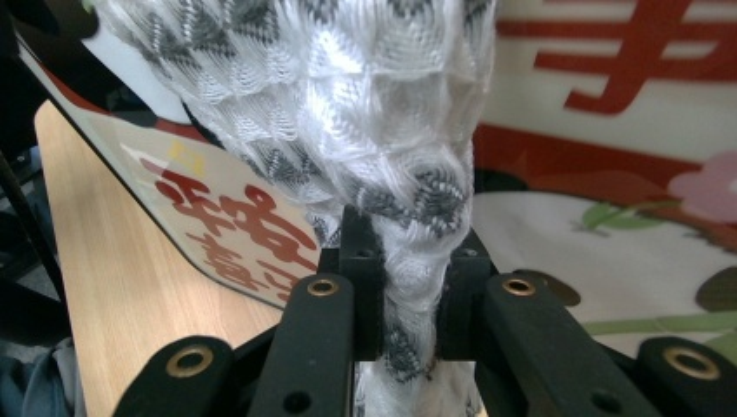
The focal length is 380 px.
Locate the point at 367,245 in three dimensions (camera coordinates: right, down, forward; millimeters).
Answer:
(0, 8, 79)

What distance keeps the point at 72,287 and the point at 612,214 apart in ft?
1.25

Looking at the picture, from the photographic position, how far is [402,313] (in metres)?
0.08

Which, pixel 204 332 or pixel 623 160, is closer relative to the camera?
pixel 623 160

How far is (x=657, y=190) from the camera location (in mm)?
83

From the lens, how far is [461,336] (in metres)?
0.08

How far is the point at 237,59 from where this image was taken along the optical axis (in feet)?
0.24

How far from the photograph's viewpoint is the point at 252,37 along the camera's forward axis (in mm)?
71

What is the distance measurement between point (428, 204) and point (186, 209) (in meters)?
0.16

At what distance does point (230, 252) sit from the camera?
8.44 inches

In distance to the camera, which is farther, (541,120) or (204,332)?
(204,332)

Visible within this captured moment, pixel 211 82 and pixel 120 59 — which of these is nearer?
pixel 211 82

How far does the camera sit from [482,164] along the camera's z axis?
93 millimetres

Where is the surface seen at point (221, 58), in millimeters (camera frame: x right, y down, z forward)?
(-29, -30, 75)

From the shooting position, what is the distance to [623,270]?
0.11 metres

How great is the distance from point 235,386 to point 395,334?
0.113 ft

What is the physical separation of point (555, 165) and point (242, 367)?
0.260ft
